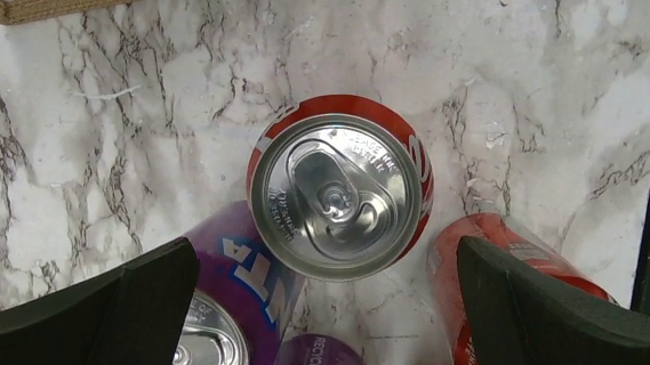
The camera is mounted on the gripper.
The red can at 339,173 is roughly 5.9 centimetres across.
